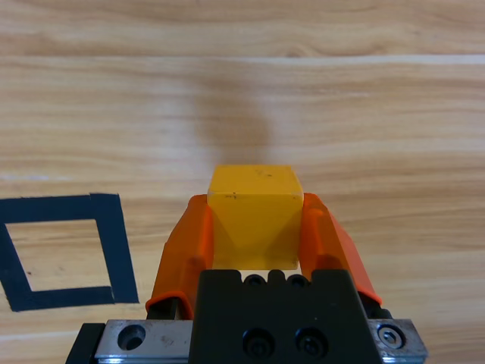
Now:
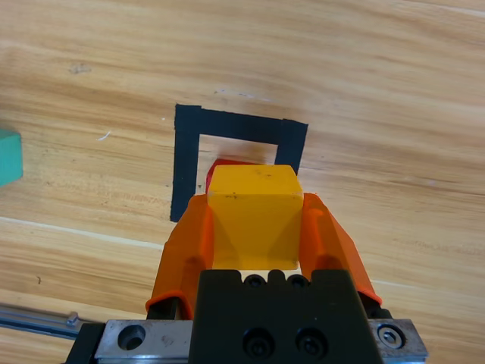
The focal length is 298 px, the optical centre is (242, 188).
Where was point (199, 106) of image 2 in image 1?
out of view
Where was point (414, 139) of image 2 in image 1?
hidden
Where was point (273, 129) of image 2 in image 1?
[83, 205]
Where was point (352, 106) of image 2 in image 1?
[157, 169]
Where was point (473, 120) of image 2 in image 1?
[285, 160]
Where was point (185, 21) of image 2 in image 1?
out of view
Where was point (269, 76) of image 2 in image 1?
[56, 154]
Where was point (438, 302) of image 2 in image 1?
hidden
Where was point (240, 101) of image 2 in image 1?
[36, 185]
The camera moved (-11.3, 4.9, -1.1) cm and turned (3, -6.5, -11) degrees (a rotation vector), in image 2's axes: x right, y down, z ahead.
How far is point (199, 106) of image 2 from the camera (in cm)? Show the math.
Same point in image 1: out of view, so can't triangulate
Depth ≈ 22.7 cm
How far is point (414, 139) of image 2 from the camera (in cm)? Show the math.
Same point in image 1: hidden, so can't triangulate
Depth ≈ 22.2 cm
